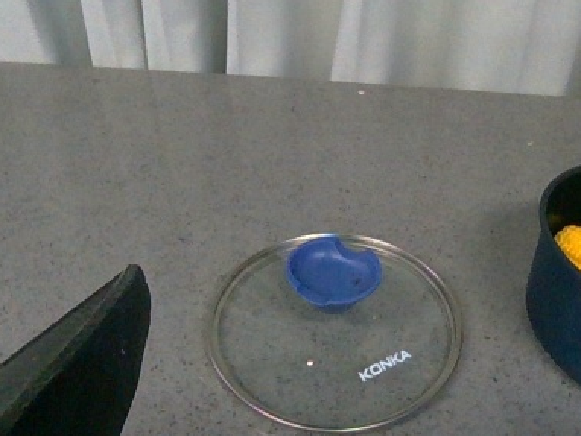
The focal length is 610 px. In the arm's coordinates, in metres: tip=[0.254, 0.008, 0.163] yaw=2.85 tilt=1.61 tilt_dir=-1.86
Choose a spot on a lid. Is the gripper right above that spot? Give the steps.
Lid: pixel (335, 330)
Going straight down, the gripper lands: below the image
Error right in the image ≈ 0.002 m
Error up in the image ≈ 0.228 m
Image right, in the arm's axes = (cos(yaw), sin(yaw)) = (cos(2.85), sin(2.85)) = (-0.958, 0.287)
Image up, in the arm's axes = (-sin(yaw), cos(yaw)) = (-0.287, -0.958)
Move = error right * image right + error up * image up = 0.002 * (-0.958, 0.287) + 0.228 * (-0.287, -0.958) = (-0.067, -0.218) m
Goal = tip + move = (0.254, 0.008) + (-0.067, -0.218) = (0.187, -0.210) m
Length of the move = sqrt((-0.067)^2 + (-0.218)^2) = 0.228 m
Lined up (within 0.02 m)? 0.228 >= 0.02, so no
